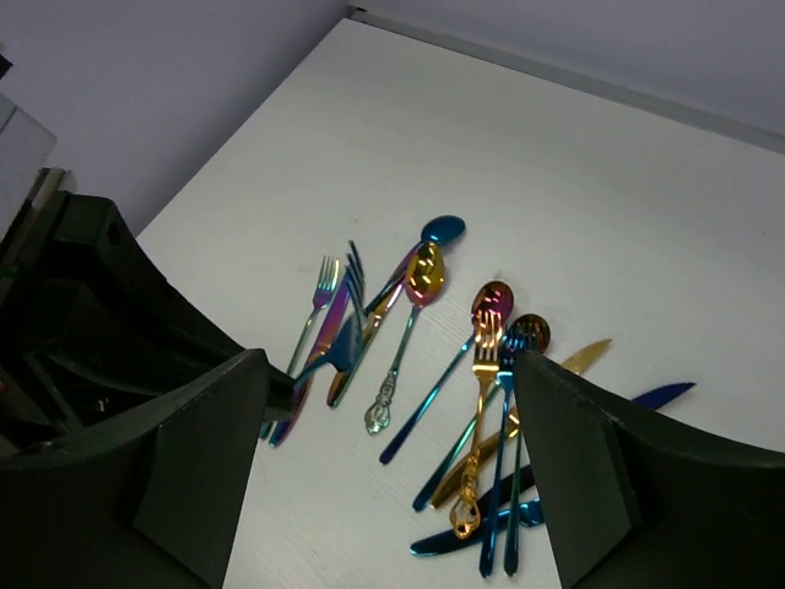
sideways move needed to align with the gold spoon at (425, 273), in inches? Right by 1.4 in
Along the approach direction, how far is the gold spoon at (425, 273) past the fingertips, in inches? Roughly 10.3 in
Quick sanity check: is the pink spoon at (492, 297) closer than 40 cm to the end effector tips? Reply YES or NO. YES
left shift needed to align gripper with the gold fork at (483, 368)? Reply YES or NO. NO
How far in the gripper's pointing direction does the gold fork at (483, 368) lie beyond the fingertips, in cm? Roughly 16.6 cm
